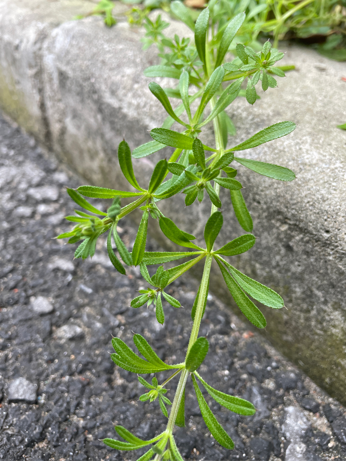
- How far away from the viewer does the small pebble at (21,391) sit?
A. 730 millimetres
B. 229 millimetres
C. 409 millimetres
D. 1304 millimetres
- B
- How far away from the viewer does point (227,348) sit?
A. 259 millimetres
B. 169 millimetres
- A
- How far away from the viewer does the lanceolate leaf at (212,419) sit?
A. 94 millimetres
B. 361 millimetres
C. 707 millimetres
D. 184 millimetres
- D
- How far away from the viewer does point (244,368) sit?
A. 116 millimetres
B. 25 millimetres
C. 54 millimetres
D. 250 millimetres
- D
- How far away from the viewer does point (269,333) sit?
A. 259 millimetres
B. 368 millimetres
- A
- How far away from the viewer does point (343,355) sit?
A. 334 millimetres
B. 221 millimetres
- B
